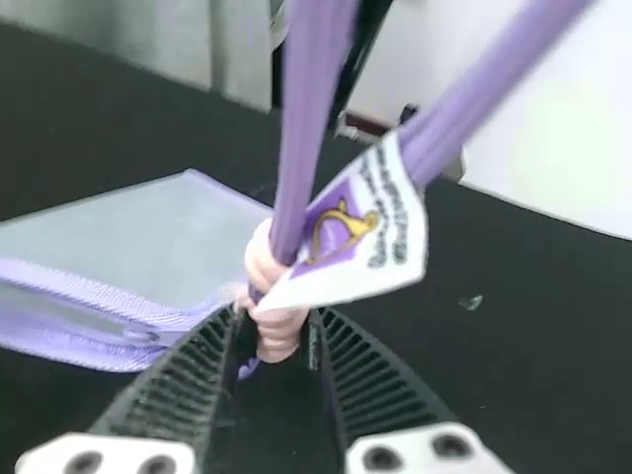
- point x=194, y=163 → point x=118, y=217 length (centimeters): 8.6
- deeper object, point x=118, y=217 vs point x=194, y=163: point x=194, y=163
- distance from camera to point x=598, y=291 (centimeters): 41.0
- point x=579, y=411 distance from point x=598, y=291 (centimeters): 13.5
